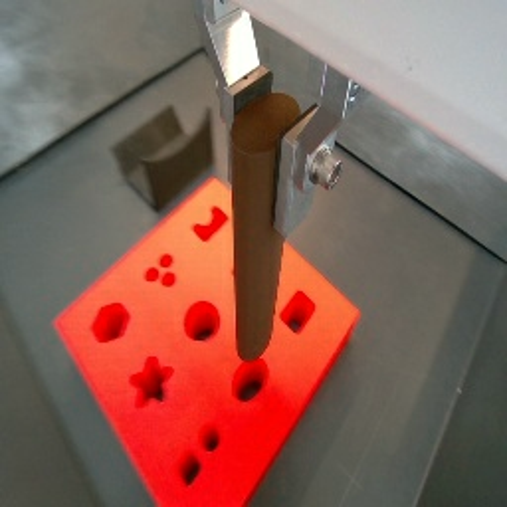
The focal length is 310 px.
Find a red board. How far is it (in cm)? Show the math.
Location: (151, 339)
Edges: (115, 263), (286, 434)
Span in the image = sqrt((286 - 115)**2 + (434 - 263)**2) = 242 px
Actual span ~ 22.7 cm
Depth = focal length * actual span / span in the image = 310 * 22.7 / 242 = 29.1 cm
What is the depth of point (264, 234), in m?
0.137
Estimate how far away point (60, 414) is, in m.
0.324
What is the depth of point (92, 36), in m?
0.558
